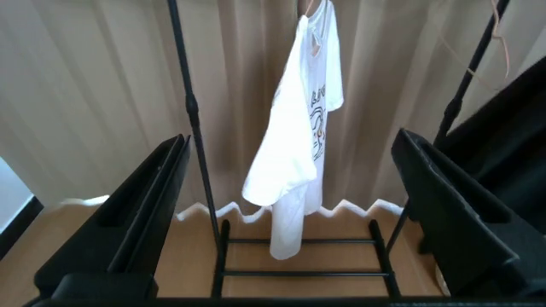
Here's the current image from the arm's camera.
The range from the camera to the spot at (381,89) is 104.7 cm.
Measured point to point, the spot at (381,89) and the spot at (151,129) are 90.9 cm apart.
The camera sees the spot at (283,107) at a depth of 51.3 cm.
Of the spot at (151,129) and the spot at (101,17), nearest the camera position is the spot at (101,17).
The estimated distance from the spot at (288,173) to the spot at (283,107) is 15.3 cm.
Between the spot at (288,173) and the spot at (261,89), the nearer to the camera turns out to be the spot at (288,173).
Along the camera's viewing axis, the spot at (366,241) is 134.7 cm out.
